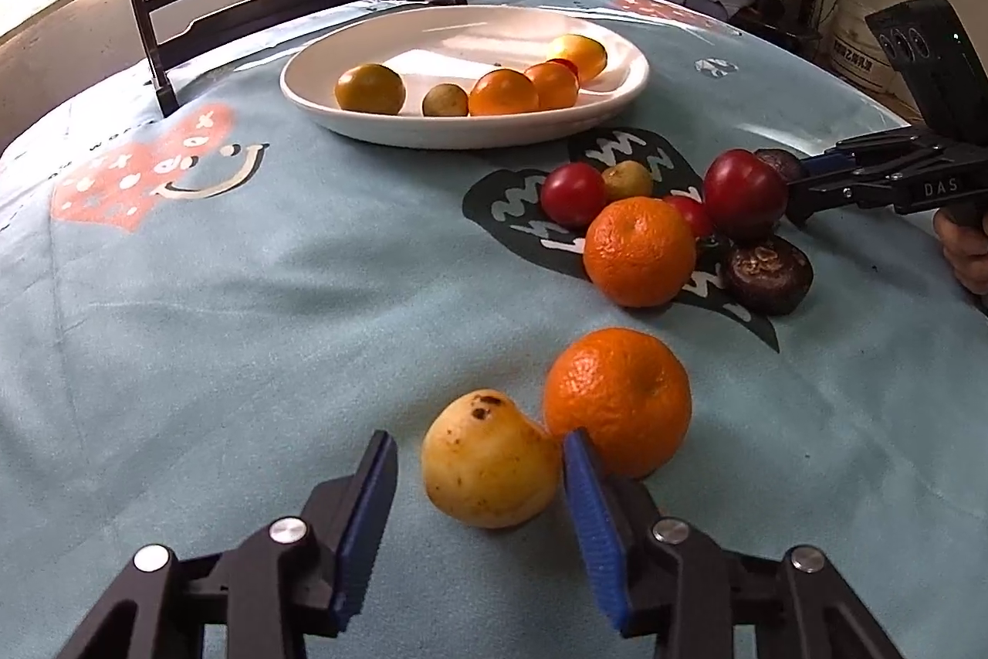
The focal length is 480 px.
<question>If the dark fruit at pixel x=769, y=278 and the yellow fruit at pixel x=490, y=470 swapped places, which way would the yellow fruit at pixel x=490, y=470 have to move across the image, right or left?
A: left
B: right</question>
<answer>B</answer>
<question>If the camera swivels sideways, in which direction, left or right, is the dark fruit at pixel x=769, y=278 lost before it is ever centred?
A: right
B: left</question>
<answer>B</answer>
